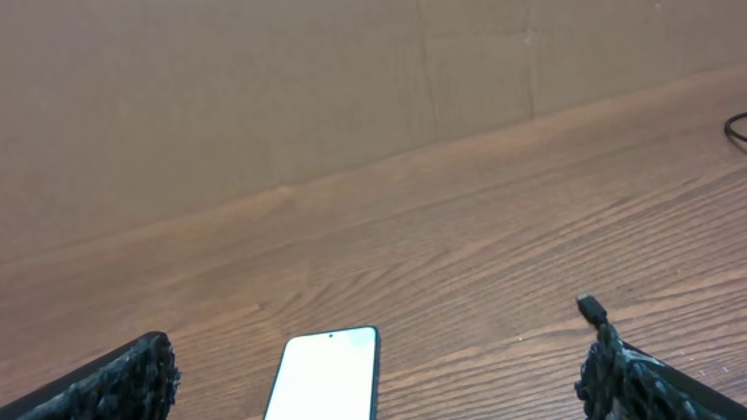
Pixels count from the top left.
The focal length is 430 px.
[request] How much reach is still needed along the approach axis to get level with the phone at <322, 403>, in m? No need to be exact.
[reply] 0.13m
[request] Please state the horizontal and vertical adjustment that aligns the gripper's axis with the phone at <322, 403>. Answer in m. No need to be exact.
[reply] left 0.04m, then down 0.17m
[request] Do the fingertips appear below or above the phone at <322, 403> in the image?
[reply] above
